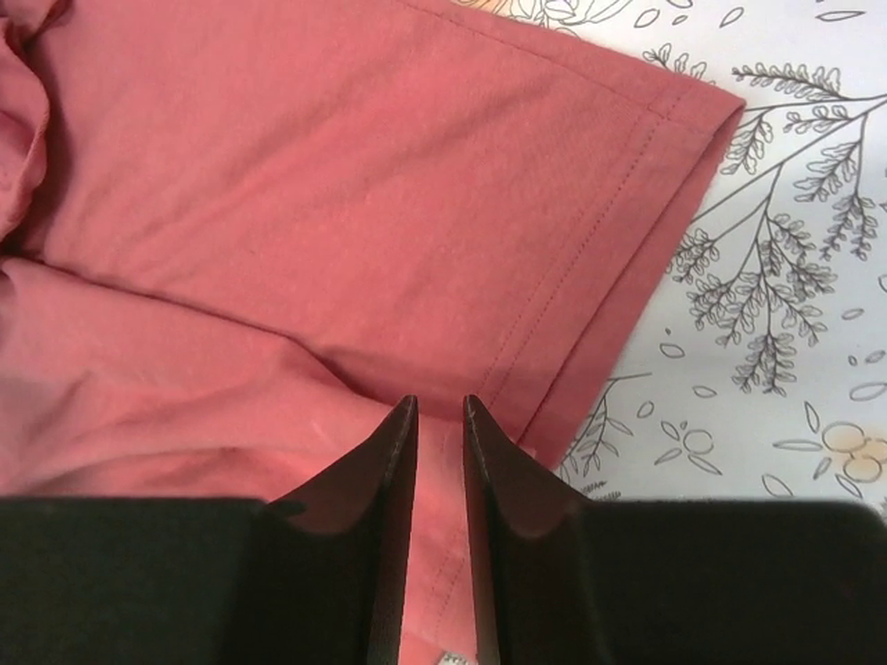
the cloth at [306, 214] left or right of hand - left
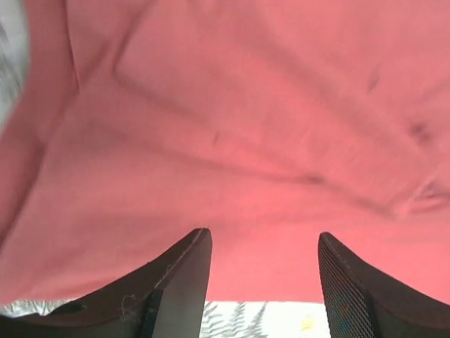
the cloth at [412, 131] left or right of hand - right
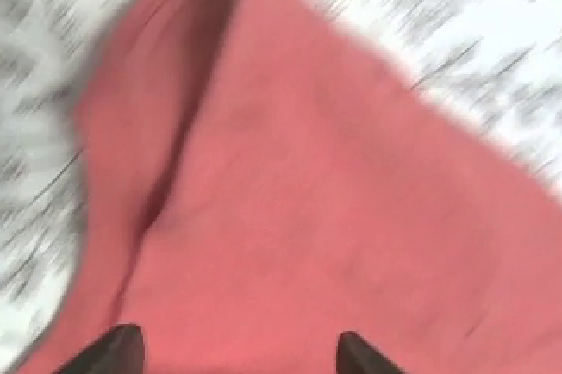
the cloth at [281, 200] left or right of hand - right
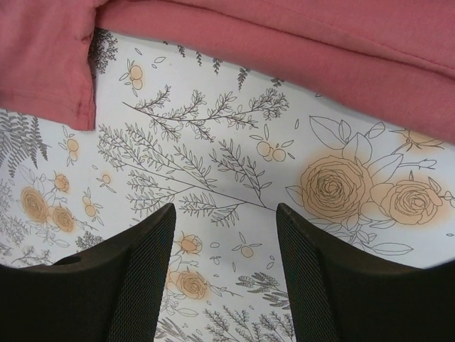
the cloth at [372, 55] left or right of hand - right
